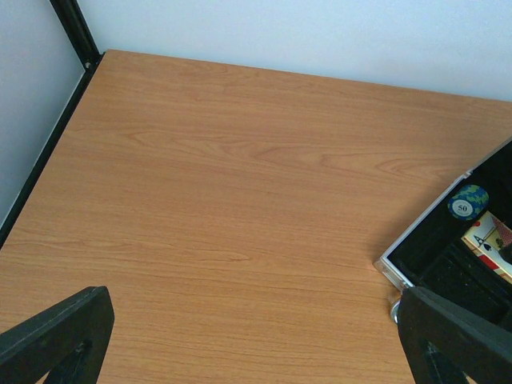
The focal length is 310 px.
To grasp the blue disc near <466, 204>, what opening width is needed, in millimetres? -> about 54 mm
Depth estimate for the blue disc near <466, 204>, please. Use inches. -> about 17.4 in
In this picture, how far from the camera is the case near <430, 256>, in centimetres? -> about 41.8 cm
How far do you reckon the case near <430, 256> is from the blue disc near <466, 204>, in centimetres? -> about 9.9 cm
